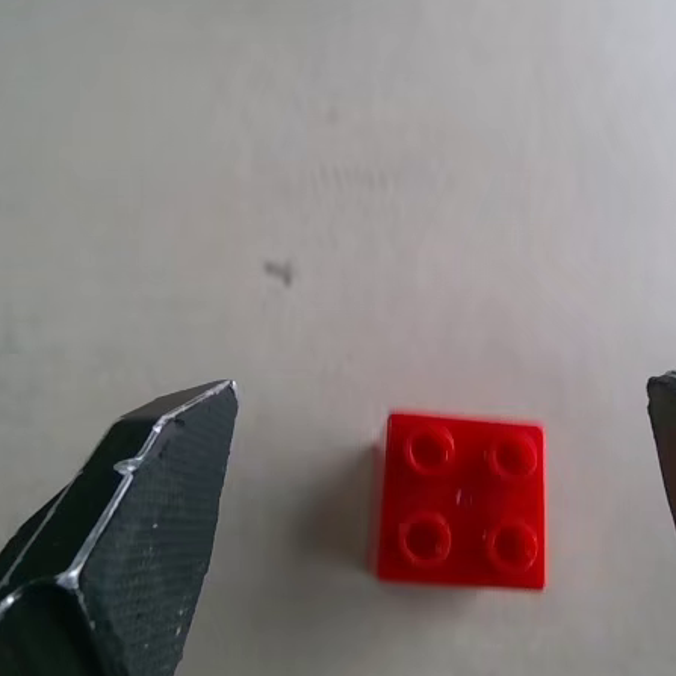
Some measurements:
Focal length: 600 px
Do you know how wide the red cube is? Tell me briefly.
Close to 31 millimeters.
